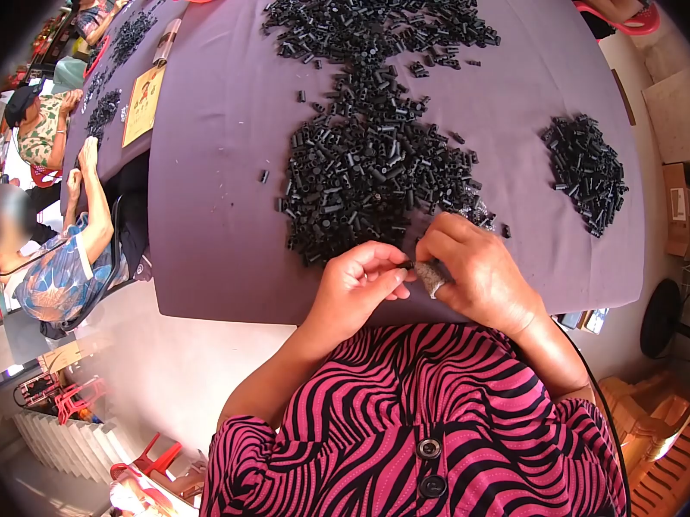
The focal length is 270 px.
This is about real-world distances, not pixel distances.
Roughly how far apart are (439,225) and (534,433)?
0.700 feet

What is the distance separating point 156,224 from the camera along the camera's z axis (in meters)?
0.41

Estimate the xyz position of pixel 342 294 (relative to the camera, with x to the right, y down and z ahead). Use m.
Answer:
(-0.002, 0.035, 0.254)

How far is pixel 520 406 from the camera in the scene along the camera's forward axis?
167mm

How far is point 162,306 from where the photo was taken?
1.406ft

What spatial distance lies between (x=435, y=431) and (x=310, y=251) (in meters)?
0.25

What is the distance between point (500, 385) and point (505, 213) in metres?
0.21

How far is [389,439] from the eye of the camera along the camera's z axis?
0.18 metres

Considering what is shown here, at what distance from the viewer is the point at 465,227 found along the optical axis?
22.1cm

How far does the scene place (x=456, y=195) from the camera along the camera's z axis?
29.1cm

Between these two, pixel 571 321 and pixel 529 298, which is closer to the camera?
pixel 529 298

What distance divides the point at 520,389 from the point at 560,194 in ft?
0.87

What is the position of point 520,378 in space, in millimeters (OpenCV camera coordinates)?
(160, 108, 185)

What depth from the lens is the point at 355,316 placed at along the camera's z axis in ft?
0.83

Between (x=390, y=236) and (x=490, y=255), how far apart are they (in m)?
0.13

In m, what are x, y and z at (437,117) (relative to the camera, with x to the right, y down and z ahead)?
(0.116, -0.185, 0.293)

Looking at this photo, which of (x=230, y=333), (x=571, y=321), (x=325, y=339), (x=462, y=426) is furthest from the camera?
(x=230, y=333)

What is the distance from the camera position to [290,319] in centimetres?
36.3

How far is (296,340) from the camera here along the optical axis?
276 mm

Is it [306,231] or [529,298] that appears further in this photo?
[306,231]

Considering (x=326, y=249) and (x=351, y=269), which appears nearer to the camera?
(x=351, y=269)

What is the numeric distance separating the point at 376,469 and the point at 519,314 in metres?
0.18

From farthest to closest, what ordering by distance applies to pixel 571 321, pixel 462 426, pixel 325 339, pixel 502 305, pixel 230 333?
pixel 230 333
pixel 571 321
pixel 325 339
pixel 502 305
pixel 462 426
